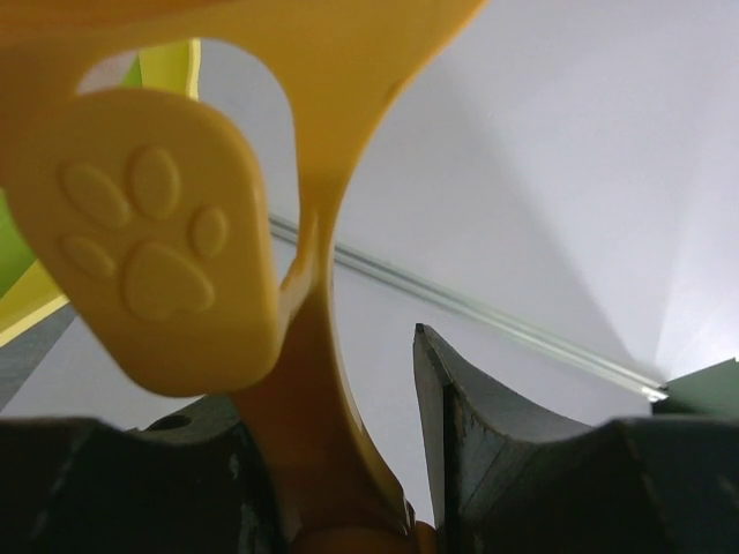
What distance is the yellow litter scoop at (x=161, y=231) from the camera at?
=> Approx. 4.7 cm
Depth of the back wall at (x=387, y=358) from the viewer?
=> Approx. 73.8 cm
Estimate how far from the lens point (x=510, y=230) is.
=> Approx. 64.9 cm
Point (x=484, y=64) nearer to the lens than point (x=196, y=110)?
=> Nope
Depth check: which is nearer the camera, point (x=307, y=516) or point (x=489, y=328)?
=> Point (x=307, y=516)
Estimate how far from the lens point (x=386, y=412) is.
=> Approx. 69.5 cm
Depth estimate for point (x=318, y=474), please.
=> Approx. 8.2 cm
